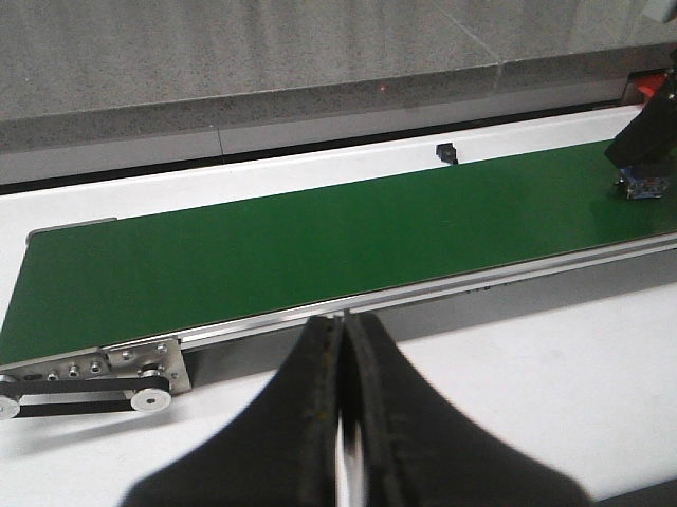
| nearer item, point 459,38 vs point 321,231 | point 321,231 |
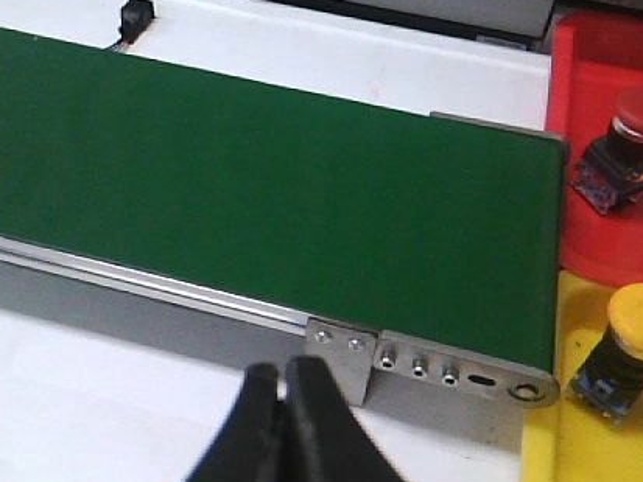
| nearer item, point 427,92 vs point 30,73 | point 30,73 |
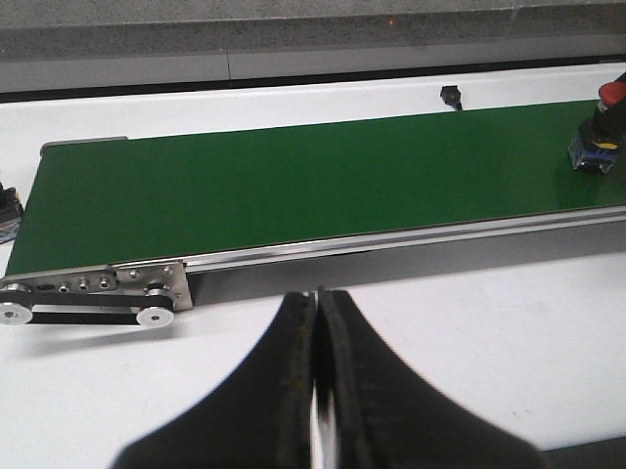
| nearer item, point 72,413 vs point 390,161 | point 72,413 |
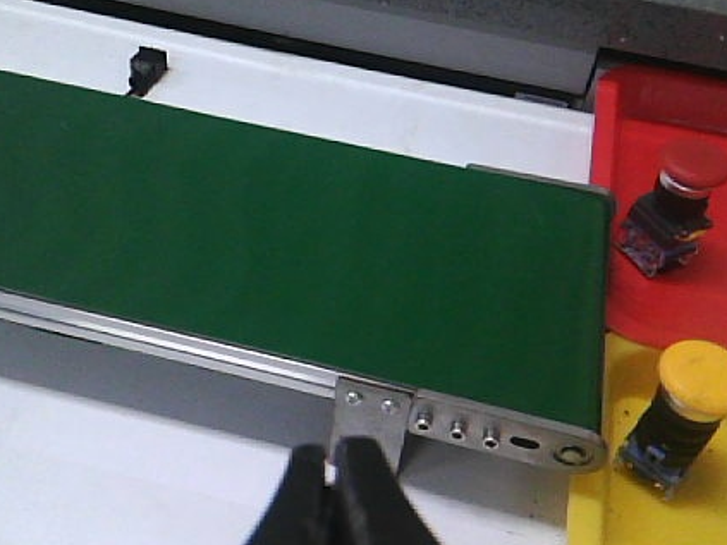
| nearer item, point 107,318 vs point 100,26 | point 107,318 |
